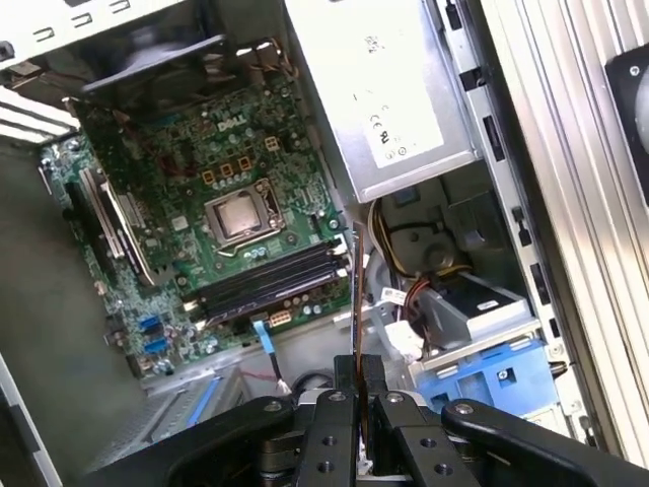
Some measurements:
(1) distance camera pixel (x=140, y=255)
In meters, please.
Solution: That's 0.316m.
(2) distance camera pixel (x=327, y=291)
In meters, please.
Solution: That's 0.392m.
(3) distance camera pixel (x=1, y=82)
In meters, please.
Solution: That's 0.253m.
(4) distance camera pixel (x=409, y=144)
In meters, please.
Solution: That's 0.241m.
(5) distance camera pixel (x=166, y=260)
In meters, please.
Solution: That's 0.354m.
(6) distance camera pixel (x=590, y=259)
In meters, please.
Solution: That's 0.408m.
(7) From where this photo was taken, how far away is pixel (x=288, y=71), in meters?
Solution: It's 0.330m away.
